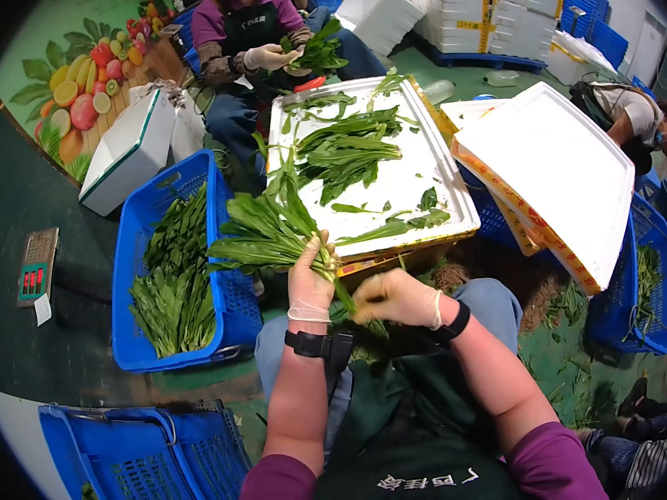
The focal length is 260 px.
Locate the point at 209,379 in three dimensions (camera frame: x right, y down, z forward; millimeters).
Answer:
(-476, 492, 798)

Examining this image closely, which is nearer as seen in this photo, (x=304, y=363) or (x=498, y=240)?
(x=304, y=363)

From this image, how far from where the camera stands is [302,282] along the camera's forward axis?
0.376m

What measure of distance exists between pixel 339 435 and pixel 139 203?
893 mm

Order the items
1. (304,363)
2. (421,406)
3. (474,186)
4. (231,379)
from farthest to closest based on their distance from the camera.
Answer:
(231,379), (474,186), (421,406), (304,363)

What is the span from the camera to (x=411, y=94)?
2.139 ft

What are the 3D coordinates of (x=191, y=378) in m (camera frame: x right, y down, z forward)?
(-0.565, 0.506, 0.803)

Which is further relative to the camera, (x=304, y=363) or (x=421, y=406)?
(x=421, y=406)

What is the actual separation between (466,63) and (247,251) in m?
1.883

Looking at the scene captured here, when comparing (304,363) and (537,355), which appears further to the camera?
(537,355)

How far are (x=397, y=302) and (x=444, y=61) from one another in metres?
1.690

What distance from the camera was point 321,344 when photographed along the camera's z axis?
1.189 feet

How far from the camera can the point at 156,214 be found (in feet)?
2.523

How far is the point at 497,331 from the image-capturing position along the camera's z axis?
32.1cm

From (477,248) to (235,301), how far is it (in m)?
0.689

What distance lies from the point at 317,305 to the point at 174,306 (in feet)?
1.507

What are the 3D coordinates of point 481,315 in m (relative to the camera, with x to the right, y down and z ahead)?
(0.228, 0.103, 0.341)

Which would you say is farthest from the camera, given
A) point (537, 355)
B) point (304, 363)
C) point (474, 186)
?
point (537, 355)

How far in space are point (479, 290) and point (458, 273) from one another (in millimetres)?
338

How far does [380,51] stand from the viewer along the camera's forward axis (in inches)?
49.72

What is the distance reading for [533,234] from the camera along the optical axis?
39.3 cm

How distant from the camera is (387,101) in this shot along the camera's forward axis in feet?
2.265

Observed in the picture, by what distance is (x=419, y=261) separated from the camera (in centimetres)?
70.5
